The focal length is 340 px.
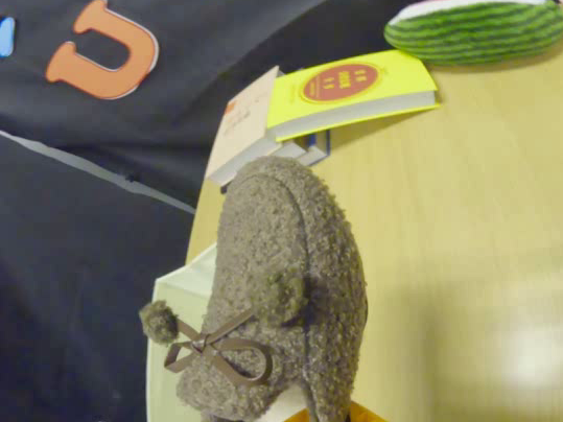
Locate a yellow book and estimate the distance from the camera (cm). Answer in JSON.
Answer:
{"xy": [351, 89], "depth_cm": 52.6}

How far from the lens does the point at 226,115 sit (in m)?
0.764

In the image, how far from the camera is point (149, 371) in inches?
14.46

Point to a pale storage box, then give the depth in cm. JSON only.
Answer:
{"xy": [173, 411], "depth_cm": 34.8}

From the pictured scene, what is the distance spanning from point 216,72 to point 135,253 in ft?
2.405

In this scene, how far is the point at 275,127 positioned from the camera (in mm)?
548

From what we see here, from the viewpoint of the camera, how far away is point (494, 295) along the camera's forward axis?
0.923 ft

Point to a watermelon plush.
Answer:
(479, 26)

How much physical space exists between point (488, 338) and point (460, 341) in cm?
3.0

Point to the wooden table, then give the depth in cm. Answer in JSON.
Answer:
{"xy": [485, 233], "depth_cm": 32.4}

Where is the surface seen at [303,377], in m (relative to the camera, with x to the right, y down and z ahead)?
(0.006, 0.064, 0.102)

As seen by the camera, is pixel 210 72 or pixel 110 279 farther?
pixel 110 279

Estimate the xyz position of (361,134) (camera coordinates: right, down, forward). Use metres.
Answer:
(0.133, -0.157, 0.573)

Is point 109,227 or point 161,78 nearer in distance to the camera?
point 161,78

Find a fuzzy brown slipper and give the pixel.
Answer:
(286, 295)

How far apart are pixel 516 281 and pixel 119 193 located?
118.8cm

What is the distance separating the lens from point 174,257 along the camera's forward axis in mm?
1198

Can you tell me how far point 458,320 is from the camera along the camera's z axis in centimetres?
29.6

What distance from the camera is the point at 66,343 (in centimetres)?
88.4

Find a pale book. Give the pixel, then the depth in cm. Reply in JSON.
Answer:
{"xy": [242, 137], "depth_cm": 60.9}

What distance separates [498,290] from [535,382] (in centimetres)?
11.3

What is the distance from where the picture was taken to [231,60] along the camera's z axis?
2.352 ft

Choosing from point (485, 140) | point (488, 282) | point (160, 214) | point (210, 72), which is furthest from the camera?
point (160, 214)
